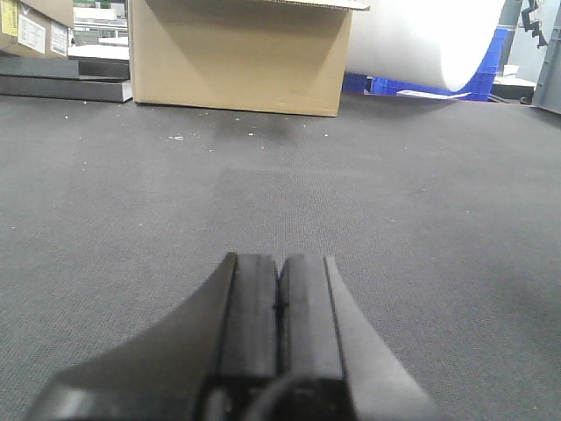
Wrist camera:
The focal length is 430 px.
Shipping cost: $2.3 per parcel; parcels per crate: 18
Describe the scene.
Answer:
A wide, mostly bare grey surface fills most of the view, with dark gripper fingers reaching in from the bottom. Along the far edge there is a brown cardboard box, a large white rounded object and something blue. More cardboard with white labels is at the top left.
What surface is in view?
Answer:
A plain grey tabletop
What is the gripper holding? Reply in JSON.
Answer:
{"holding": null}
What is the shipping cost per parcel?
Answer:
The shipping cost is $2.3 per parcel.
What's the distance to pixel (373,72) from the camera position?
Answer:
116.5 centimeters
